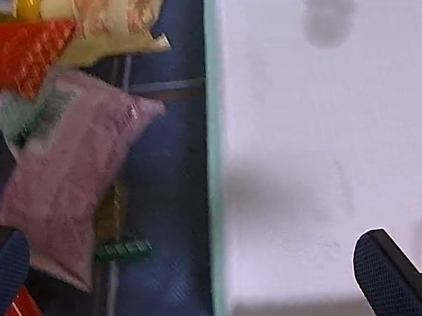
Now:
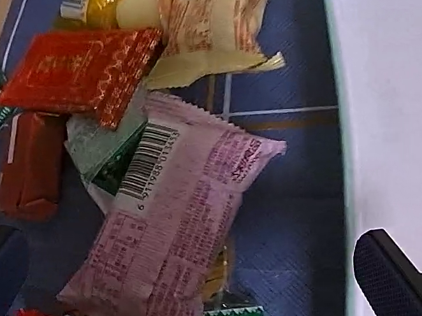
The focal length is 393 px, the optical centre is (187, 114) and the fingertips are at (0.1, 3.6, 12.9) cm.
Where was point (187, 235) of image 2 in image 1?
[79, 170]
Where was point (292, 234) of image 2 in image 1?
[174, 183]
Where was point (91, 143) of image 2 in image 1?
[14, 112]
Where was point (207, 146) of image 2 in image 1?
[97, 103]
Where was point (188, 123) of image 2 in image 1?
[85, 88]
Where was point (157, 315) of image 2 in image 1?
[53, 235]
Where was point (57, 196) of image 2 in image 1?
out of view
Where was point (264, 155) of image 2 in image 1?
[145, 112]
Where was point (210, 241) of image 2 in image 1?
[97, 175]
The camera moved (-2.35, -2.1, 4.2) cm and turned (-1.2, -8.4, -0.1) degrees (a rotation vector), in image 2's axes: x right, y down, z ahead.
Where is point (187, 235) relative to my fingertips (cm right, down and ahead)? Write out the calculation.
Same point in image 1: (79, 170)
Lens distortion: small
Corrected for the turn = (79, 170) rotated by (1.2, 8.4, 0.1) degrees = (139, 160)
Disparity in y = 160 - 235 = -75 px
Pixels from centre = 160 - 114 = 46 px
Depth = (focal length * move down - pixels from centre * move ahead) / disparity = (393 * (-2.1) - 46 * 4.2) / (-75) = (-825.3 - 193.2) / (-75) = -1018.5 / (-75) = 13.6 cm
Right of the camera = (x - centre x) * depth / focal length = (187 - 187) * 13.6 / 393 = 0.0 cm
Down from the camera = (y - centre y) * depth / focal length = (235 - 114) * 13.6 / 393 = 4.2 cm
Offset = (right, down, depth) - fingertips = (0.0, 4.2, 13.6) - (0.1, 3.6, 12.9) = (-0.1, 0.6, 0.7) cm
Between the fingers? yes
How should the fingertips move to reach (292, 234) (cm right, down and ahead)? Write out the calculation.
Same point in image 1: (174, 183)
Lens distortion: too large to triangulate
Depth by eye ≈ 16.9 cm
Right of the camera ≈ 4.8 cm
Down from the camera ≈ 5.5 cm
Offset = (right, down, depth) - fingertips = (4.8, 5.5, 16.9) - (0.1, 3.6, 12.9) = (4.7, 1.9, 4.0) cm
Between the fingers? no
